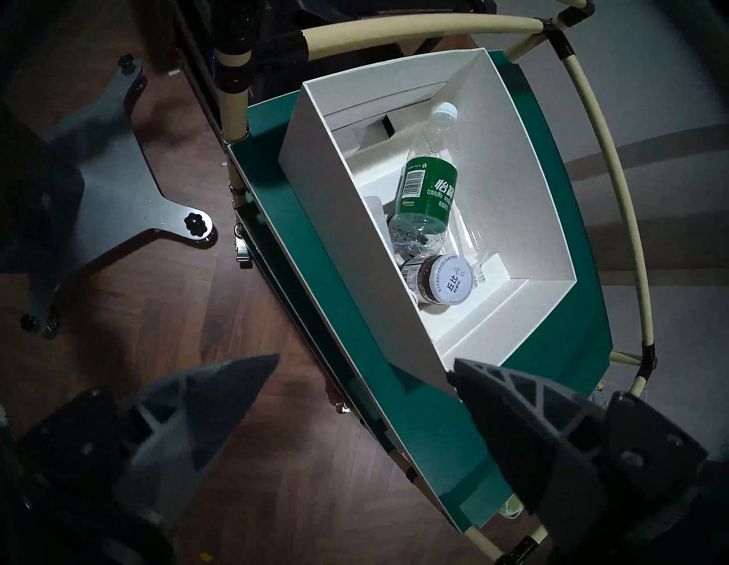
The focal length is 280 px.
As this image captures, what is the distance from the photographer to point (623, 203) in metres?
0.438

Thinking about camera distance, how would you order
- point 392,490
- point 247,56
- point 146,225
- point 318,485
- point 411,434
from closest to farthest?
point 247,56, point 411,434, point 146,225, point 318,485, point 392,490

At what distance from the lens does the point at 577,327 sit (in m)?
0.537

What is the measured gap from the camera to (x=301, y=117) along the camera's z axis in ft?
0.681

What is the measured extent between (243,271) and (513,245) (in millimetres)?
918

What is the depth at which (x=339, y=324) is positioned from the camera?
0.343m

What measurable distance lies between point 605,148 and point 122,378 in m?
1.490

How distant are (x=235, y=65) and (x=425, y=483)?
22.24 inches

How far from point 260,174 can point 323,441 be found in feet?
3.776

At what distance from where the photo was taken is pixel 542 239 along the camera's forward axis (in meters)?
0.320

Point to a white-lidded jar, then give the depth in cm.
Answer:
(450,284), 29.2 cm

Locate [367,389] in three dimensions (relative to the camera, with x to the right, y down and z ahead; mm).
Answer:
(9, 146, 367)

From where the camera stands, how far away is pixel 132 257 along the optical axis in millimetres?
870

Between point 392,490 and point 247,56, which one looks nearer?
point 247,56

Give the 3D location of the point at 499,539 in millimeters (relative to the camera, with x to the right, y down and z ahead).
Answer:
(984, 1823, 1565)

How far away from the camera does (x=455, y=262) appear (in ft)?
0.966

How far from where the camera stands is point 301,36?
201 millimetres

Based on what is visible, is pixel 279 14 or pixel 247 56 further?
pixel 279 14

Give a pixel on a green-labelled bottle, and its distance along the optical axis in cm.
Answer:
(427,189), 28.1 cm
